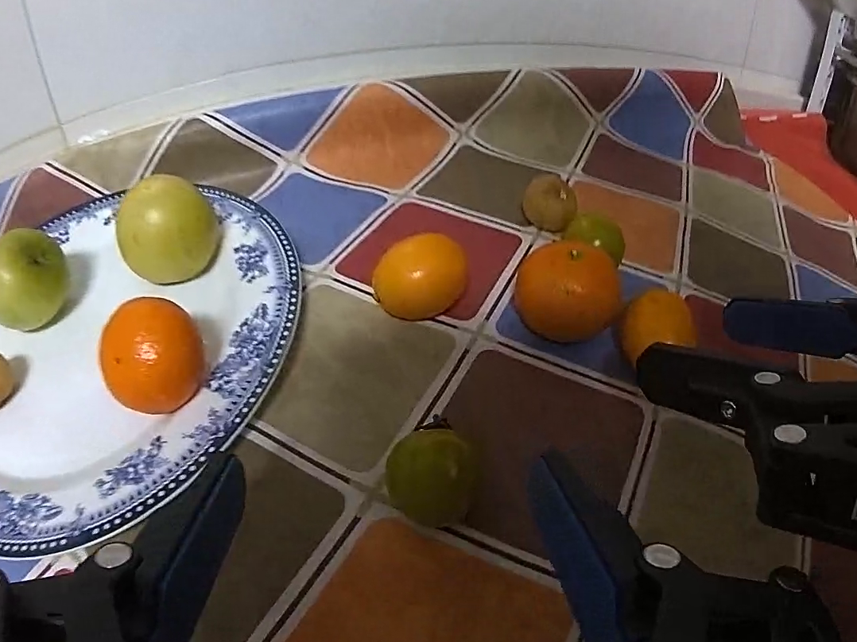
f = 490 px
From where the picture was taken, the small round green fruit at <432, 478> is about 13 centimetres away.
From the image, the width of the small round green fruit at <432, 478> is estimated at 3 centimetres.
